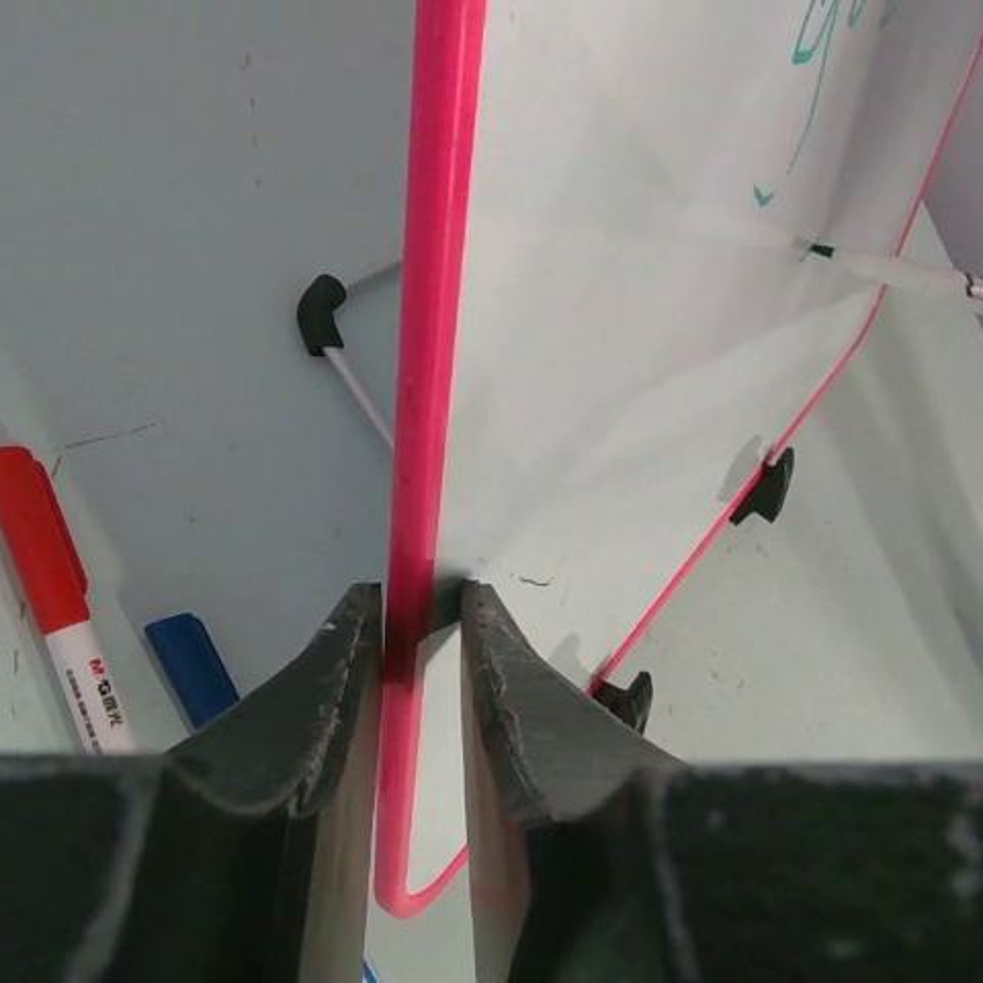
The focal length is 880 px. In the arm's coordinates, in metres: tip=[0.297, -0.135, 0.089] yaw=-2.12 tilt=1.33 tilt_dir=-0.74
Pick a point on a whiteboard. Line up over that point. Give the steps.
Whiteboard: at (664, 138)
Going straight down, the gripper lands at: (215, 682)
Gap right in the picture: about 0.011 m
Gap up in the picture: about 0.069 m
Picture right, in the arm's axes = (cos(yaw), sin(yaw)) = (cos(-2.12), sin(-2.12)) = (-0.522, -0.853)
Picture up, in the arm's axes = (-sin(yaw), cos(yaw)) = (0.853, -0.522)
Move = gap right * picture right + gap up * picture up = 0.011 * (-0.522, -0.853) + 0.069 * (0.853, -0.522) = (0.053, -0.045) m
Goal = tip + move = (0.297, -0.135) + (0.053, -0.045) = (0.350, -0.180) m
Distance to move = sqrt(0.053^2 + (-0.045)^2) = 0.070 m
Lined up already (within 0.02 m)? 0.070 >= 0.02, so no
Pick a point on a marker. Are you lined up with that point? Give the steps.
Marker: at (13, 476)
Going straight down, the gripper lands at: (215, 682)
Gap right in the picture: about -0.053 m
Gap up in the picture: about 0.040 m
Picture right, in the arm's axes = (cos(yaw), sin(yaw)) = (cos(-2.12), sin(-2.12)) = (-0.522, -0.853)
Picture up, in the arm's axes = (-sin(yaw), cos(yaw)) = (0.853, -0.522)
Move = gap right * picture right + gap up * picture up = -0.053 * (-0.522, -0.853) + 0.040 * (0.853, -0.522) = (0.062, 0.024) m
Goal = tip + move = (0.297, -0.135) + (0.062, 0.024) = (0.359, -0.111) m
Distance to move = sqrt(0.062^2 + 0.024^2) = 0.066 m
Lined up (within 0.02 m)? 0.066 >= 0.02, so no
